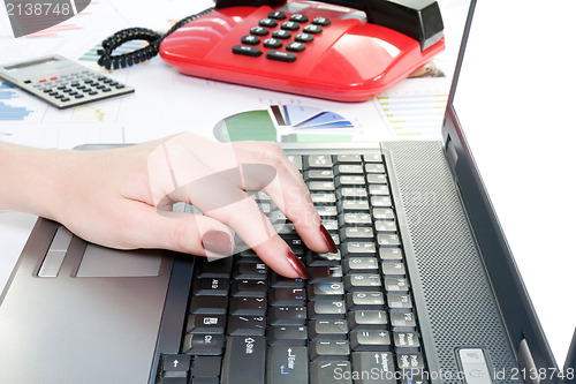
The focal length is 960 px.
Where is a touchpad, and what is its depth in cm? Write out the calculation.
Pixel: (119, 262)
Endpoints: (80, 264), (161, 261)
Span in the image = sqrt((161 - 80)**2 + (264 - 261)**2) = 81 px
Real span ~ 4.9 cm
Distance = focal length * real span / span in the image = 960 * 4.9 / 81 = 58.1 cm
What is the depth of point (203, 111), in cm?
75.7
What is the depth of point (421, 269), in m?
0.57
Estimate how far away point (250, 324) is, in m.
0.53
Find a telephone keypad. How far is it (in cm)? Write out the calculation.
Pixel: (281, 36)
Endpoints: (232, 50), (331, 22)
Span in the image = sqrt((331 - 232)**2 + (50 - 22)**2) = 103 px
Real span ~ 8.5 cm
Distance = focal length * real span / span in the image = 960 * 8.5 / 103 = 79.2 cm
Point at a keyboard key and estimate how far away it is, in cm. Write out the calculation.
Pixel: (374, 366)
Endpoints: (351, 359), (394, 373)
Span in the image = sqrt((394 - 351)**2 + (373 - 359)**2) = 45 px
Real span ~ 2.4 cm
Distance = focal length * real span / span in the image = 960 * 2.4 / 45 = 51.2 cm
